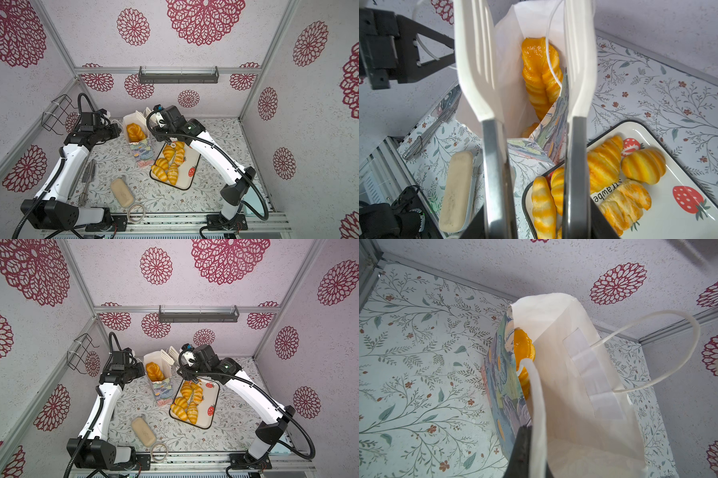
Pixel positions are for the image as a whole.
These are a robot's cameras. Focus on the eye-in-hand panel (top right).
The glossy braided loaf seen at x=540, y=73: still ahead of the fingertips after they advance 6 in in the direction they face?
yes
